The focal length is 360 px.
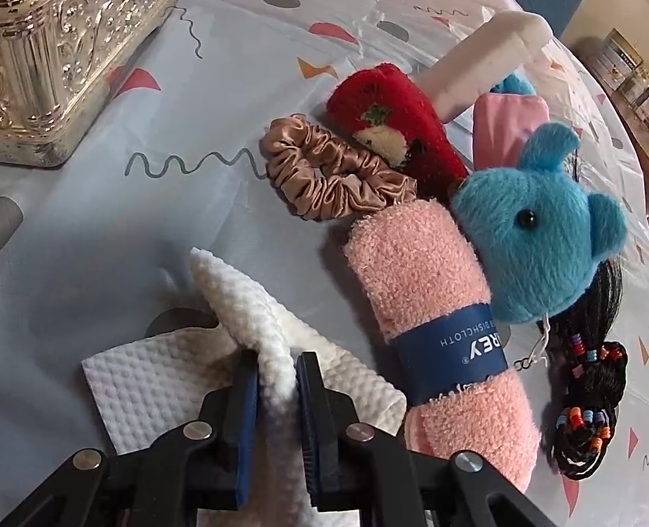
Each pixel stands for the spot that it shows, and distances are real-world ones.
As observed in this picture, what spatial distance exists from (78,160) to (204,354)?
0.103 metres

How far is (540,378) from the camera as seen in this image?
0.169 m

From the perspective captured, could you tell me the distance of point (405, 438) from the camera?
0.389 feet

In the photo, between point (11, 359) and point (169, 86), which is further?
point (169, 86)

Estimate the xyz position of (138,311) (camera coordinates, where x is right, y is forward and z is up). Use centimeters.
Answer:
(-6.4, 11.2, -1.7)

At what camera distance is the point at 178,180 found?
13.9 centimetres

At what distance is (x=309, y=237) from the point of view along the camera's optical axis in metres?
0.150

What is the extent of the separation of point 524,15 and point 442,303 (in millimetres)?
176

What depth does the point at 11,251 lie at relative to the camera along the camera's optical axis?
0.323 ft

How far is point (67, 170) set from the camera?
0.121 m

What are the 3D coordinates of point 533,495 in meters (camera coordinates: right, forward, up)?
(0.115, 0.135, -0.119)

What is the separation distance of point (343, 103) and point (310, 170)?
48 millimetres

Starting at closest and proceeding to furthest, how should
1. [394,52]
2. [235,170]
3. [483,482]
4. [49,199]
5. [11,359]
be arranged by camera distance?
1. [483,482]
2. [11,359]
3. [49,199]
4. [235,170]
5. [394,52]

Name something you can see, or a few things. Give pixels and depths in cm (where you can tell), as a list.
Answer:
- white waffle-textured cloth (262, 326): 11.0 cm
- blue plush animal (536, 239): 12.1 cm
- navy paper band (437, 326)
- tan satin scrunchie (332, 175)

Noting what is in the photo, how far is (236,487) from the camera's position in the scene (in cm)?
6.2

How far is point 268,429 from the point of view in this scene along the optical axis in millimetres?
96

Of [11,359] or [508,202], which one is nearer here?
[11,359]

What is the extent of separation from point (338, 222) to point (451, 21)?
1.019 ft
